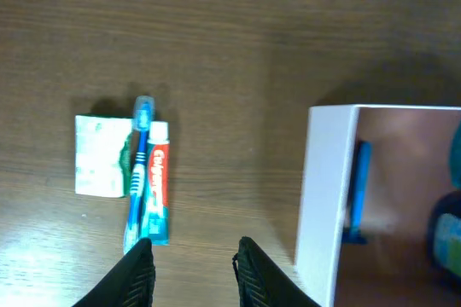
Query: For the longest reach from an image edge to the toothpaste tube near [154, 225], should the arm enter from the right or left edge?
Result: Right.
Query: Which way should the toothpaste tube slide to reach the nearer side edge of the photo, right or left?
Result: Left.
